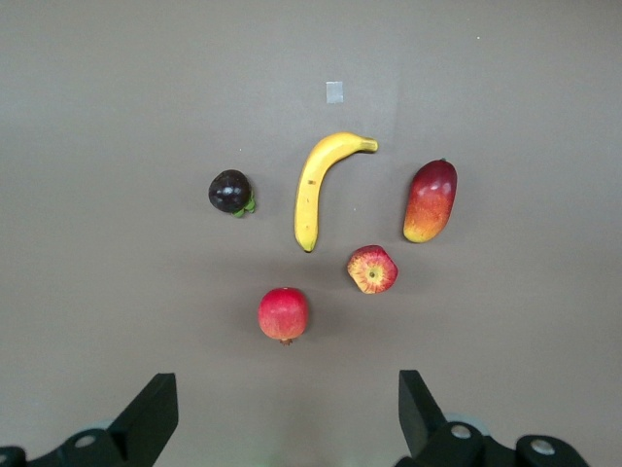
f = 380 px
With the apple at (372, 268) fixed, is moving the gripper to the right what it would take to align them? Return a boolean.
True
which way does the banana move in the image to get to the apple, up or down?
Down
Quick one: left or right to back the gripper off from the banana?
Left
